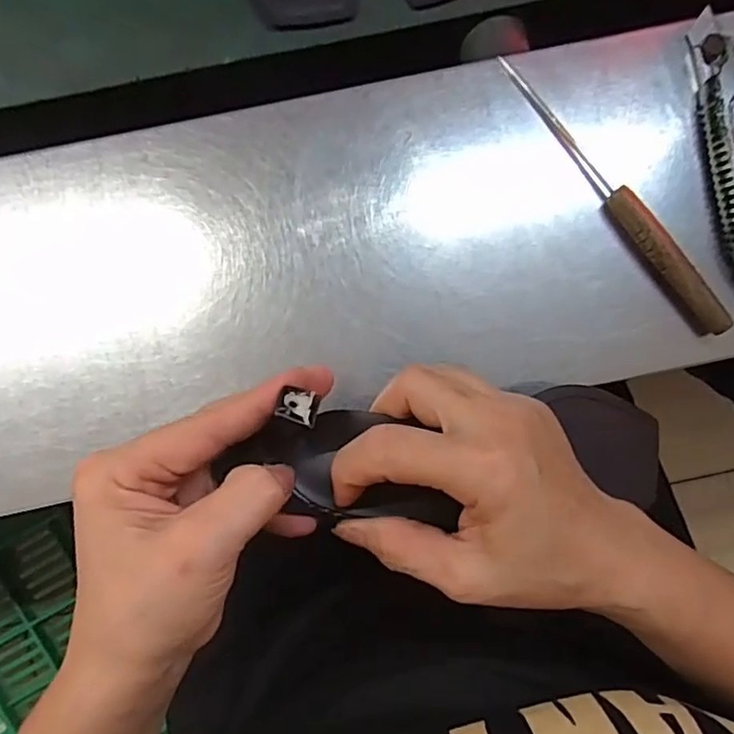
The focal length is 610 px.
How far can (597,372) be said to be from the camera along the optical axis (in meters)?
0.343

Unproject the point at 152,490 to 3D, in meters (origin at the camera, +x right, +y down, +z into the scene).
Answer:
(-0.080, 0.047, 0.235)

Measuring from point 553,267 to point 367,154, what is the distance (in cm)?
12.5

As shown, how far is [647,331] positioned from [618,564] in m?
0.167

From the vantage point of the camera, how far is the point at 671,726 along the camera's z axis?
195 mm

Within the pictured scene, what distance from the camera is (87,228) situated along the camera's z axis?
1.221ft

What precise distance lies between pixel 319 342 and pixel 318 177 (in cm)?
9.5

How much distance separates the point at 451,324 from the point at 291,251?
101mm

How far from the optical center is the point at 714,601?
242mm

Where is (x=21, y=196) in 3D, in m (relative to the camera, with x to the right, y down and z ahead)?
(-0.192, -0.094, 0.371)

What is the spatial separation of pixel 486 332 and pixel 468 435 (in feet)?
0.410

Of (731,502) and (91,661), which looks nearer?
(91,661)

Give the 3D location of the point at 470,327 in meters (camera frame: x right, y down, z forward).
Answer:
(0.061, -0.023, 0.351)

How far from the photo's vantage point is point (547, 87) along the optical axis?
1.180 feet

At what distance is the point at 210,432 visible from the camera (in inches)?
9.51

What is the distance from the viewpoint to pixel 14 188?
0.372 m

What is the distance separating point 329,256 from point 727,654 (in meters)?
0.283

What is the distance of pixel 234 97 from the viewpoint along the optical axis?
389mm

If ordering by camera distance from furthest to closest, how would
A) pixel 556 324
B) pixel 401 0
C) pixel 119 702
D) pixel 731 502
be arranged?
pixel 731 502, pixel 401 0, pixel 556 324, pixel 119 702

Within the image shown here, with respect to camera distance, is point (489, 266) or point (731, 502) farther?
point (731, 502)

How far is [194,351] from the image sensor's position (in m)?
0.359

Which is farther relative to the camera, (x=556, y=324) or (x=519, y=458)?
(x=556, y=324)

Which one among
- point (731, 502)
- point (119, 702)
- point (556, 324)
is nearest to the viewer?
point (119, 702)
